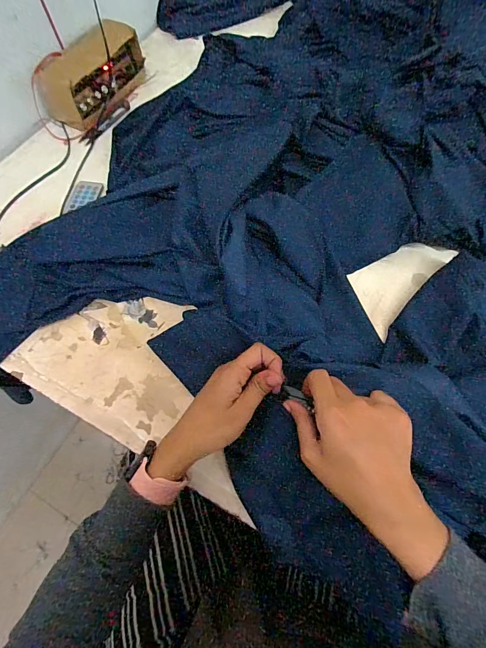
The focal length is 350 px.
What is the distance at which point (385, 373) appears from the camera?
1.210 feet

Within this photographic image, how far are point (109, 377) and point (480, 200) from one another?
20.38 inches

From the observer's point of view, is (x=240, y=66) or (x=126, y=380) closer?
(x=126, y=380)

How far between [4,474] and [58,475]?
0.17m

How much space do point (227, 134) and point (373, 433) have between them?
0.45 meters

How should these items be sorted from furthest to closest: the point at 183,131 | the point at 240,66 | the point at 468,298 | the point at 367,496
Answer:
1. the point at 240,66
2. the point at 183,131
3. the point at 468,298
4. the point at 367,496

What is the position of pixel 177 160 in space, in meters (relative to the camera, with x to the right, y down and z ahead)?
(-0.095, -0.236, 0.501)

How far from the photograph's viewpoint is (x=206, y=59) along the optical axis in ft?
2.06

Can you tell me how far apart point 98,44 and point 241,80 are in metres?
0.24

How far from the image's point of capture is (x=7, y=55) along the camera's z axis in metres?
0.52

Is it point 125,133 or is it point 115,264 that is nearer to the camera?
point 115,264

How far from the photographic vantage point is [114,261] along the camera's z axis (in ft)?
1.46

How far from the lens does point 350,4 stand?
2.111 feet

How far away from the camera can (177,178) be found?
47.9 centimetres

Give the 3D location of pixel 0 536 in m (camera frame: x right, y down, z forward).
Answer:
(-0.710, 0.622, 1.019)

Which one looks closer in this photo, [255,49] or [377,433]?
[377,433]

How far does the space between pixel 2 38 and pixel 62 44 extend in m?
0.09

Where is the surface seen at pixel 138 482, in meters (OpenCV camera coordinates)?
(-0.095, 0.143, 0.315)

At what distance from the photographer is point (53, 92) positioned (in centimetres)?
56.9

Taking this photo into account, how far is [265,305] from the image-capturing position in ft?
1.31

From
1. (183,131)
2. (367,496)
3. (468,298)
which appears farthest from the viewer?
(183,131)

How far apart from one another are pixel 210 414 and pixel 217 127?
0.43 metres

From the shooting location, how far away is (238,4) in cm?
72.5
